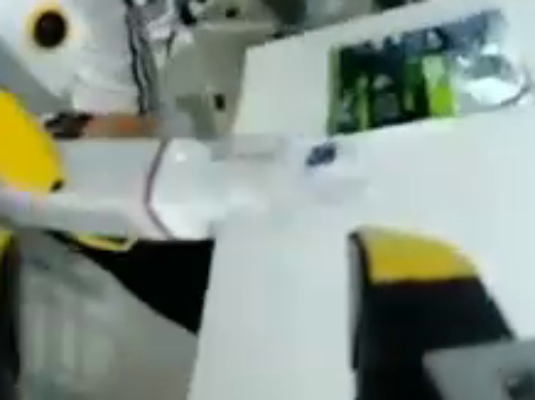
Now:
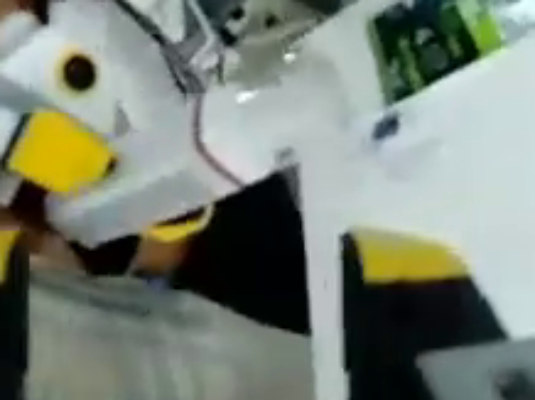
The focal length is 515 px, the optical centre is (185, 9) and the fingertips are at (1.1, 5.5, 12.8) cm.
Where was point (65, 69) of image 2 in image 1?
[37, 24]
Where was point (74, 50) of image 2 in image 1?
[50, 3]
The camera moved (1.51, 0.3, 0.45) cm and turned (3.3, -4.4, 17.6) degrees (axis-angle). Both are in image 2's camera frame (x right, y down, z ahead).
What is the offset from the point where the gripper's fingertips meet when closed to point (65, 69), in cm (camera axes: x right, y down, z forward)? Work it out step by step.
Same point in image 1: (37, 24)
Lens distortion: small
With the camera's turn undone = (37, 24) rotated by (-3.3, 4.4, -17.6) degrees = (93, 90)
Shift in x = 93 - 65 = 28 px
Pixels from centre = 93 - 185 = -92 px
Depth = (focal length × move right - pixels from centre × move ahead) / shift = (515 × 1.51 - (-92) × 0.45) / 28 = (777.65 - (-41.4)) / 28 = 819.05 / 28 = 29.3 cm
Right of the camera ≈ -7.0 cm
Down from the camera ≈ 3.5 cm
Offset = (right, down, depth) - fingertips = (-7.0, 3.5, 29.3) - (1.1, 5.5, 12.8) = (-8.1, -2.0, 16.5) cm
If I closed now, would that point be between the fingertips? no
